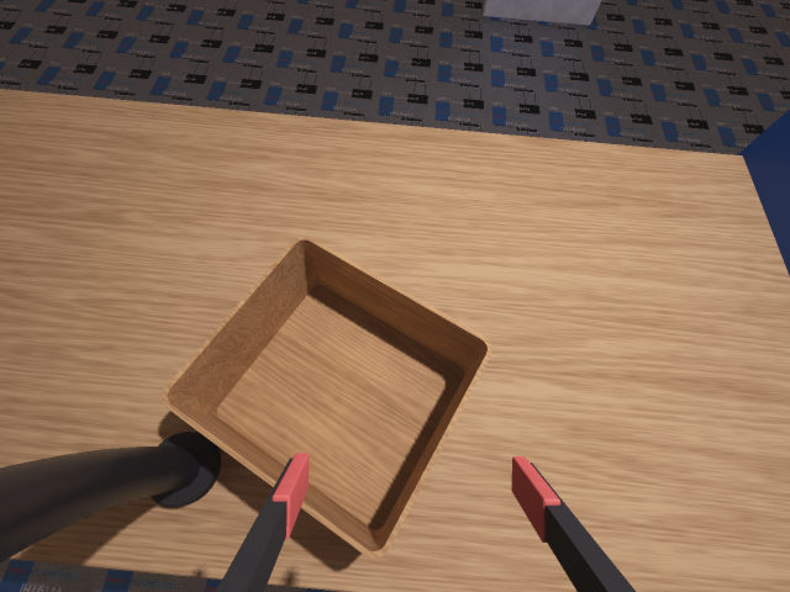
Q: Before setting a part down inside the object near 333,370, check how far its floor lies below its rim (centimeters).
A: 13.5
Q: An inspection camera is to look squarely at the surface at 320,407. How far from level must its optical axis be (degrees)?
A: 90
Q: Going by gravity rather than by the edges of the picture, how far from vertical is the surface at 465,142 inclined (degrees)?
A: 90
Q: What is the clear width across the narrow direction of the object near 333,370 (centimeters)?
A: 24.6
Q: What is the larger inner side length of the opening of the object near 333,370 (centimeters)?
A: 27.9
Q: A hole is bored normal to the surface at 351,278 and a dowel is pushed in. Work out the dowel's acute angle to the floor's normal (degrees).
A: 90
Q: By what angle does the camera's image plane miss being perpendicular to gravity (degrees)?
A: 24
